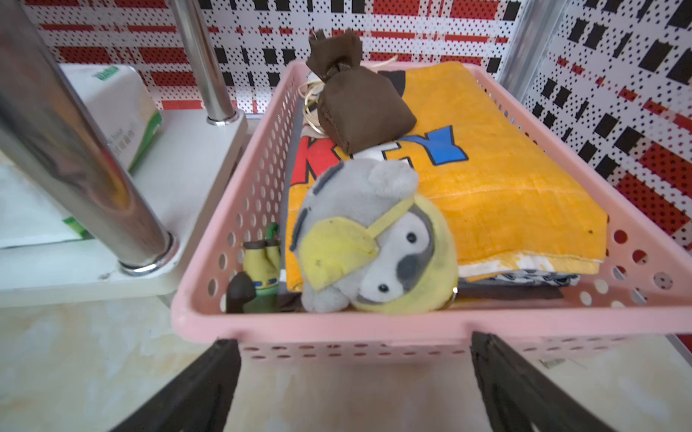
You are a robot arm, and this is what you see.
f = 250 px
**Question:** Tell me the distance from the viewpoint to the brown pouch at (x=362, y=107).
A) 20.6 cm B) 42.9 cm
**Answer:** A)

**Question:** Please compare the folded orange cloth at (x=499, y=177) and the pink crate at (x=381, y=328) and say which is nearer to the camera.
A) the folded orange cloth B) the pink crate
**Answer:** B)

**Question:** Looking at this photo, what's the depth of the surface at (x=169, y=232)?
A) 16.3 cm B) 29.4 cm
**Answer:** A)

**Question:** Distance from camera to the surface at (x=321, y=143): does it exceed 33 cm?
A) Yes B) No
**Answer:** B)

